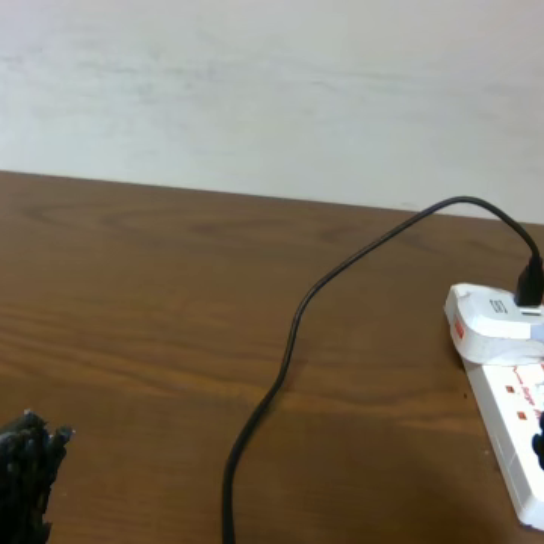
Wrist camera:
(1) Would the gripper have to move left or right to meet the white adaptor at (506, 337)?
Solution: Right
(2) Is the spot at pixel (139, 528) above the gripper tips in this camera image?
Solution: No
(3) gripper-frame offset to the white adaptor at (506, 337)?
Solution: Right by 14.8 cm, down by 10.3 cm, forward by 20.3 cm
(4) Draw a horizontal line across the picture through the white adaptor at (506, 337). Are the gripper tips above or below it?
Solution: Below
